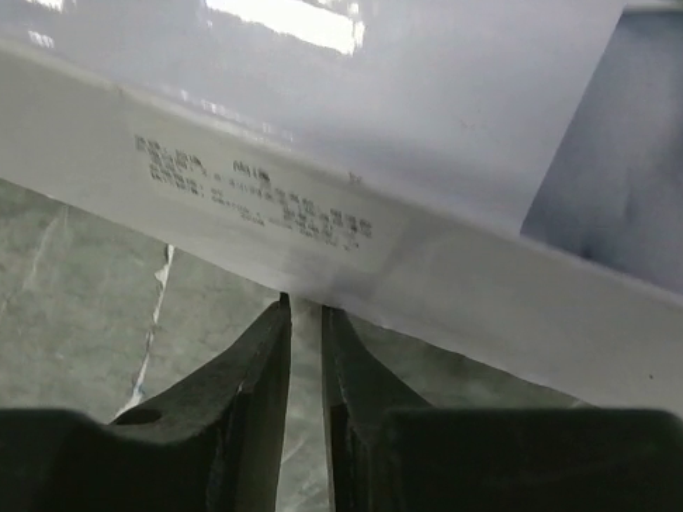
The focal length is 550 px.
The image puts point 246,242 at a depth of 152 mm.
The distance from point 9,373 to point 447,154 is 160 mm.
The range from the camera to point 447,154 is 120 mm.
Point 464,428 and point 478,52 are 103 mm apart.
